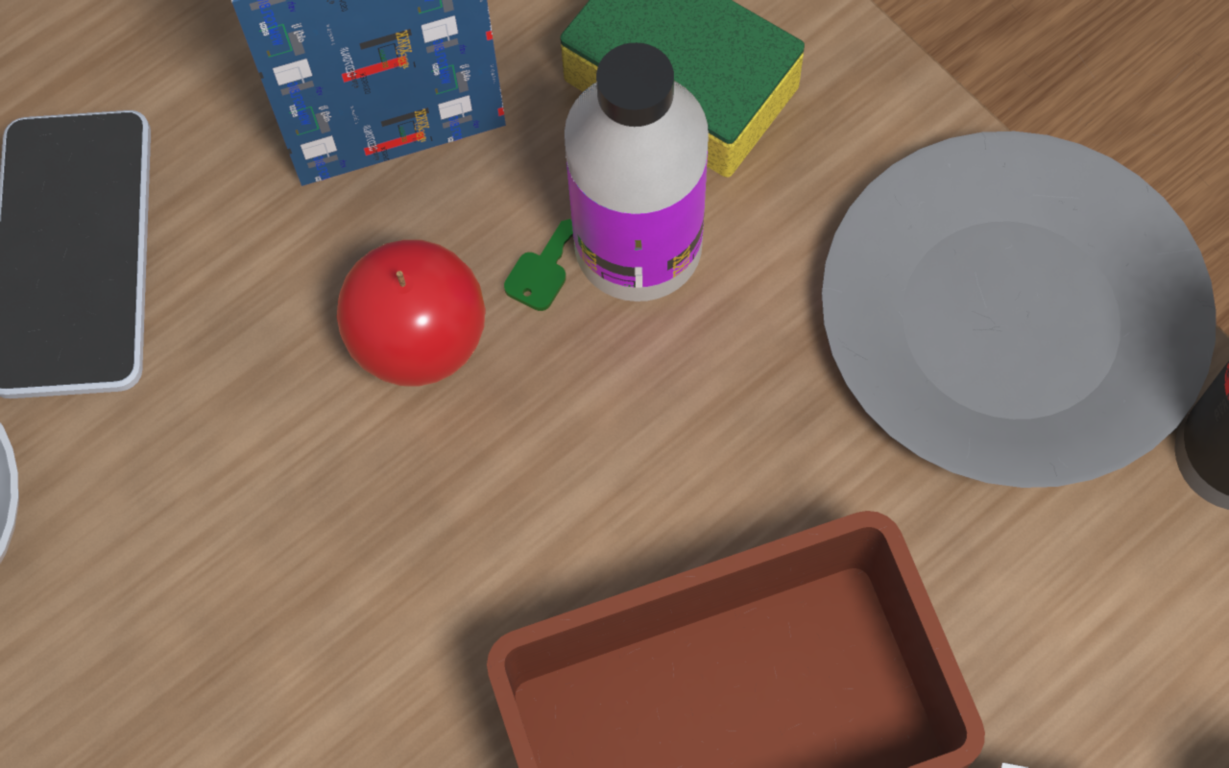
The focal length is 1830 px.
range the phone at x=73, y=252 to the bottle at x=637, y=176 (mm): 277
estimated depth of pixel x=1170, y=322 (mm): 803
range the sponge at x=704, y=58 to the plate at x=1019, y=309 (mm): 181
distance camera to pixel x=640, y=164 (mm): 724
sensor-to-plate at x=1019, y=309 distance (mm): 817
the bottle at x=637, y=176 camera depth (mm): 727
